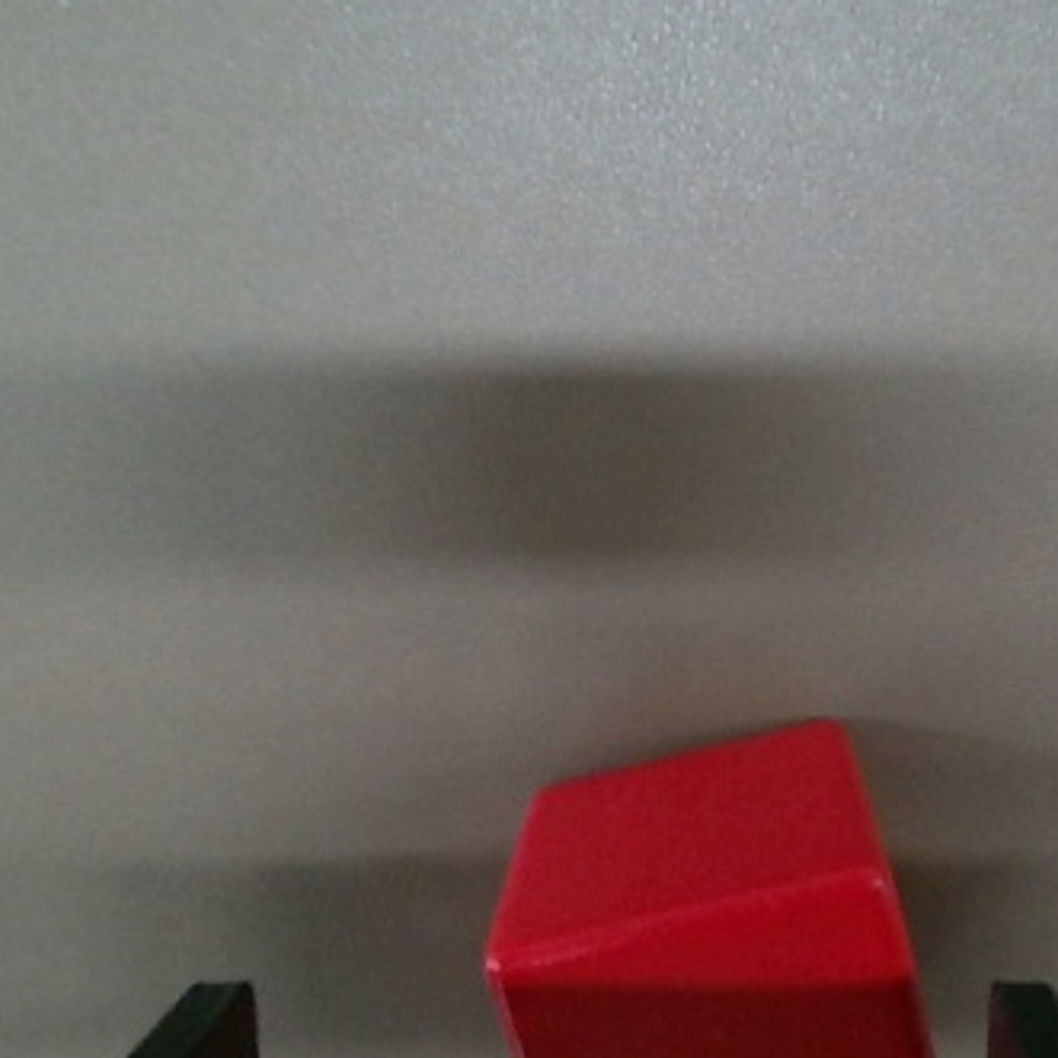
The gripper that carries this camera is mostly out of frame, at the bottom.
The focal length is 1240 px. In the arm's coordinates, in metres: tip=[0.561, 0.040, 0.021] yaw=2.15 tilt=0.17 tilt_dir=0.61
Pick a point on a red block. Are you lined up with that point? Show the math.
Red block: pixel (698, 947)
Where the gripper would land: (625, 1012)
Offset right in the image: about 0.010 m
Offset up in the image: about 0.019 m
Image right, in the arm's axes = (cos(yaw), sin(yaw)) = (cos(2.15), sin(2.15)) = (-0.547, 0.837)
Image up, in the arm's axes = (-sin(yaw), cos(yaw)) = (-0.837, -0.547)
Move = offset right * image right + offset up * image up = 0.010 * (-0.547, 0.837) + 0.019 * (-0.837, -0.547) = (-0.021, -0.002) m
Goal = tip + move = (0.561, 0.040) + (-0.021, -0.002) = (0.540, 0.038) m
Length of the move = sqrt((-0.021)^2 + (-0.002)^2) = 0.021 m
Lined up (within 0.02 m)? 0.021 >= 0.02, so no
